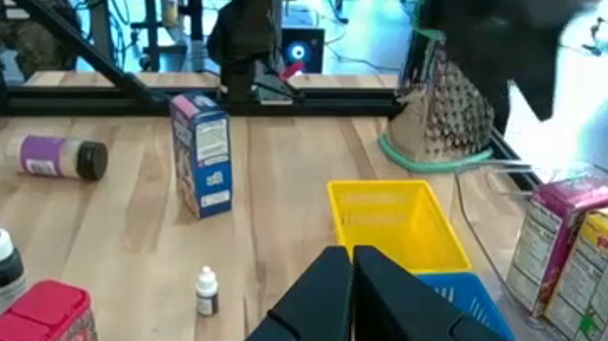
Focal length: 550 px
the spot at (110, 71) z-depth: 80 centimeters
the spot at (365, 314) z-depth: 9 centimeters
the spot at (592, 91) z-depth: 331 centimeters
the spot at (136, 62) z-depth: 266 centimeters
the spot at (321, 321) z-depth: 7 centimeters
